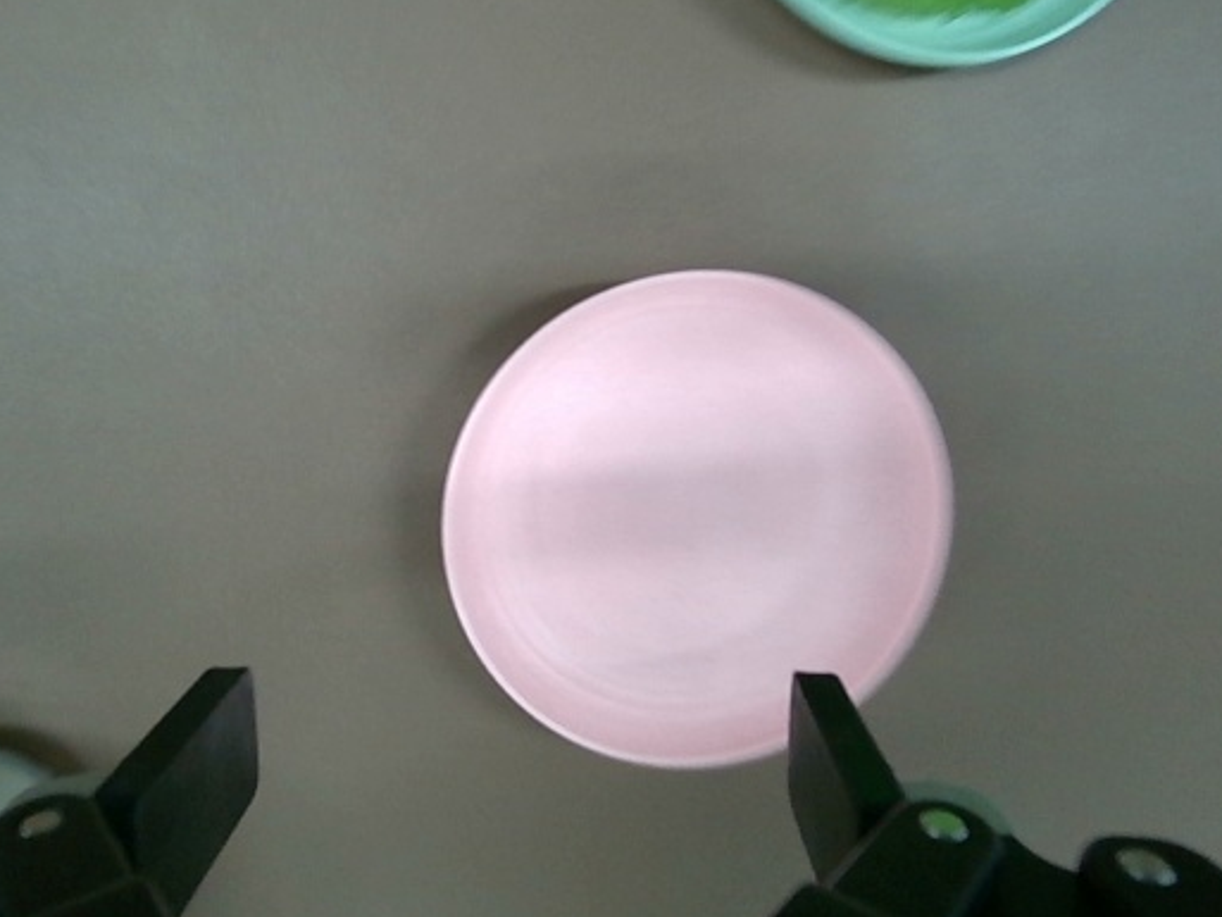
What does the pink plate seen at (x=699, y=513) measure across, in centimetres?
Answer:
20.4cm
